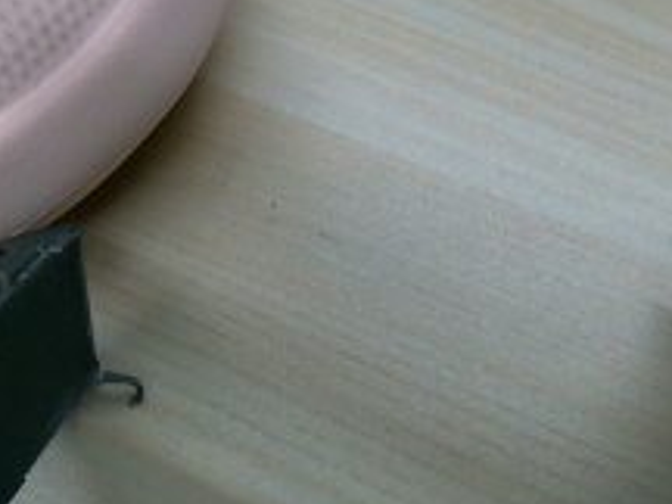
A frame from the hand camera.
The spot at pixel (574, 343) from the spot at pixel (315, 119), distance? Answer in millimeters.
Answer:
54
Please report the distance between the lens and the spot at pixel (434, 32). Answer in millimeters.
Answer:
121
Let me check the distance from the spot at pixel (340, 160) to the spot at pixel (477, 275). Answer in millimeters.
Answer:
29
Can you estimate how far the spot at pixel (434, 32) is from the spot at pixel (502, 424)? Answer in millimeters.
Answer:
69
